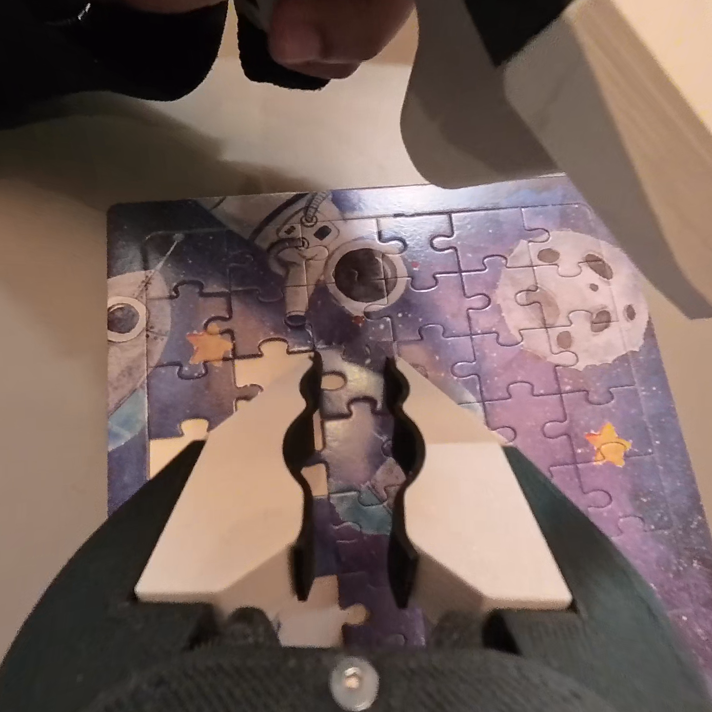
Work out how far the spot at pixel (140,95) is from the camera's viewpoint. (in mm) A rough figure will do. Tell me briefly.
Somewhere near 163 millimeters.

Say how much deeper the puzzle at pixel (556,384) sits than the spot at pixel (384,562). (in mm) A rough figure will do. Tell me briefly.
Just about 25 millimeters.

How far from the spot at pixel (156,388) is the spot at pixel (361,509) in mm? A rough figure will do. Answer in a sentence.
I get 87 millimeters.

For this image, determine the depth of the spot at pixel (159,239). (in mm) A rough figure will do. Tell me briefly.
Approximately 171 millimeters.

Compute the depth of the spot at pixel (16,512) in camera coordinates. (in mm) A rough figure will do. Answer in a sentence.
It's roughly 136 millimeters from the lens.

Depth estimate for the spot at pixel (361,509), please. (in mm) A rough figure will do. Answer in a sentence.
The spot at pixel (361,509) sits about 142 millimeters away.

